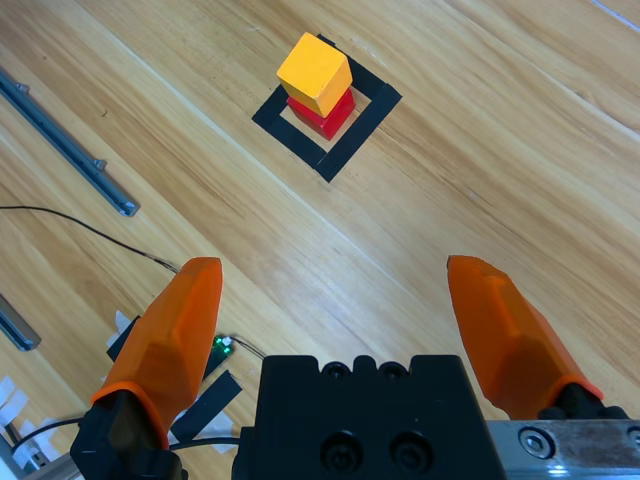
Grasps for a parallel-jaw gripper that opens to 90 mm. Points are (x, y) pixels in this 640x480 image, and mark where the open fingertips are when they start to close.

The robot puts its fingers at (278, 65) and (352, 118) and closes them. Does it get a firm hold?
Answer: Yes

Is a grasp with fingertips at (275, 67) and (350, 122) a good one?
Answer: Yes

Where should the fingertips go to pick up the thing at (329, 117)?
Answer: [[277, 60], [363, 109]]

